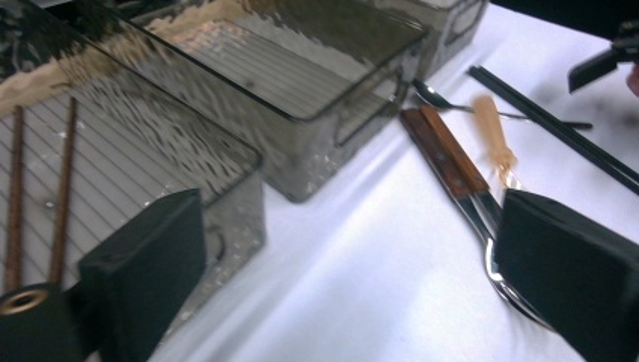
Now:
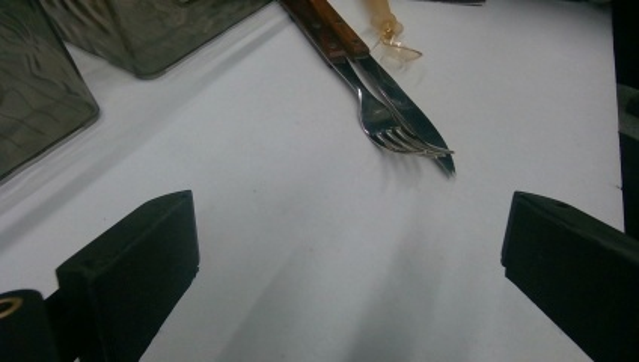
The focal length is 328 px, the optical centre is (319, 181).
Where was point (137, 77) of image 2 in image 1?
[290, 200]
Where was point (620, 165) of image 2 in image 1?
out of view
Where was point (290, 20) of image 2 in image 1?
[411, 141]
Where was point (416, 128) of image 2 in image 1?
hidden
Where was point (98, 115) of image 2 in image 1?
[265, 240]
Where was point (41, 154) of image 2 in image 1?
[227, 280]
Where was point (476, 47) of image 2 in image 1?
[588, 184]
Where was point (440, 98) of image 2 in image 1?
hidden
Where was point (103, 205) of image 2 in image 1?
[280, 339]
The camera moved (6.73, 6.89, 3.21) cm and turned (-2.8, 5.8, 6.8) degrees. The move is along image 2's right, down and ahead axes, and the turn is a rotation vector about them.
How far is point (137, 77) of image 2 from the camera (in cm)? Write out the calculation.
In image 1: (290, 200)
Lens distortion: small
With the camera's turn undone = (290, 200) rotated by (2.8, -5.8, -6.8) degrees = (258, 189)
Shift in x = 258 − 137 = 121 px
Pixels from centre = 258 − 319 = -61 px
Depth = (focal length × move right − pixels from centre × move ahead) ÷ shift = (328 × 6.73 − (-61) × 3.21) ÷ 121 = (2207.44 − (-195.81)) ÷ 121 = 2403.25 ÷ 121 = 19.9 cm
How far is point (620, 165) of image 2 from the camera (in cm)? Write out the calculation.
In image 1: out of view, so can't triangulate
Estimated depth ≈ 18.7 cm
